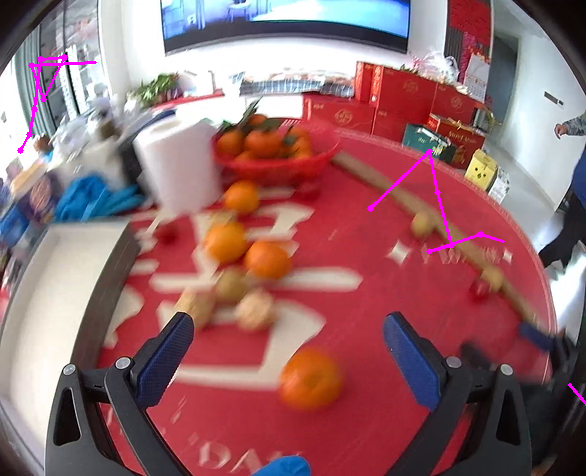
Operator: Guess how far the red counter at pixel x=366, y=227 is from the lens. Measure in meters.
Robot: around 0.23 metres
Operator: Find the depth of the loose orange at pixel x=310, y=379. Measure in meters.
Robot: around 0.11 metres
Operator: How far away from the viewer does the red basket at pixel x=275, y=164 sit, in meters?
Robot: around 0.21 metres
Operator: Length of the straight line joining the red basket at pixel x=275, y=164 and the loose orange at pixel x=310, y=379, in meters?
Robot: around 0.19 metres
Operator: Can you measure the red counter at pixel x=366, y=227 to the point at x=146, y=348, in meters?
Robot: around 0.22 metres
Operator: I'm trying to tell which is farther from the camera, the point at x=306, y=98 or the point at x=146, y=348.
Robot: the point at x=306, y=98
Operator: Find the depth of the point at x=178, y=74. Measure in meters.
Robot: around 1.21 metres
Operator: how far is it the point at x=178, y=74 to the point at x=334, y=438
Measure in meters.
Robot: around 2.07 metres
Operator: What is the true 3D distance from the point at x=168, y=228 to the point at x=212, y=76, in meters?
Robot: around 1.68 metres
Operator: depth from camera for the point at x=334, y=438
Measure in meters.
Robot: around 0.11 metres
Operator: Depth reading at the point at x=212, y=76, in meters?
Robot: around 1.22 metres
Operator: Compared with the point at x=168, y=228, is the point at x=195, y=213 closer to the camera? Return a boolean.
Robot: false
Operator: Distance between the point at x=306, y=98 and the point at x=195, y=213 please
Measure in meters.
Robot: around 1.28 metres
